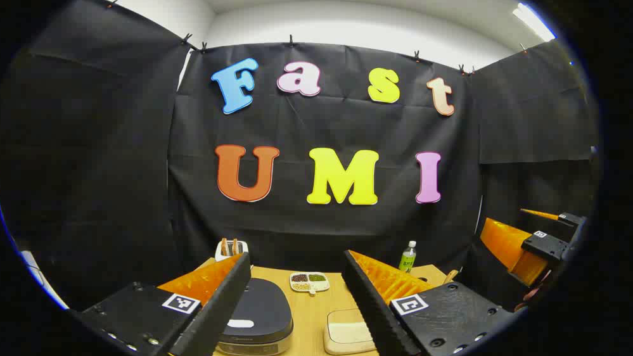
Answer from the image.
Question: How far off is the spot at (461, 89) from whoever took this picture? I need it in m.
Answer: Roughly 0.846 m

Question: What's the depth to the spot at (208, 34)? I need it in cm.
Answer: Roughly 92.1 cm

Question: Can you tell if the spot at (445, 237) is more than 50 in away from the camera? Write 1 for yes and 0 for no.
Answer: 0

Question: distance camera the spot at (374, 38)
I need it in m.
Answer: Roughly 0.942 m

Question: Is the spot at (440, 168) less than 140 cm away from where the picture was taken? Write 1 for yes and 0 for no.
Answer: 1

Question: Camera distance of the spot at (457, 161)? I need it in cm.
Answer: Roughly 87.5 cm

